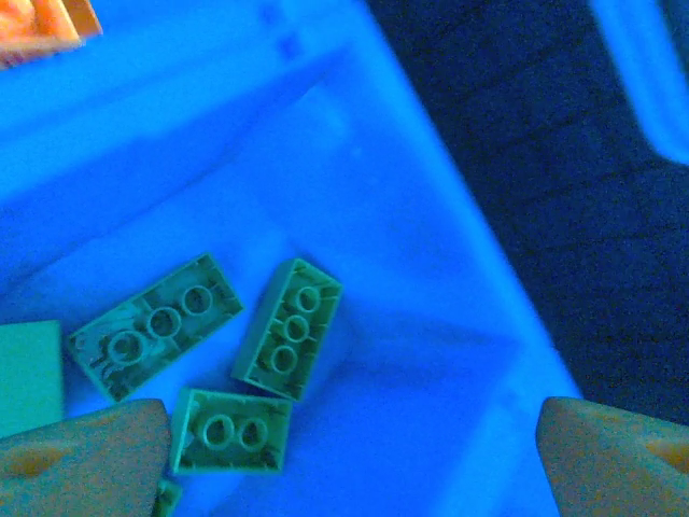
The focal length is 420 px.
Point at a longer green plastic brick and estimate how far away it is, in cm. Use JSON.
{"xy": [144, 334], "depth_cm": 17.0}
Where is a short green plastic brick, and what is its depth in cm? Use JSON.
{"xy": [223, 431], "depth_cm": 18.2}
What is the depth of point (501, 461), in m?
0.15
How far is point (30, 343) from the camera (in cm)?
13.5
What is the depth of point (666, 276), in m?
0.24
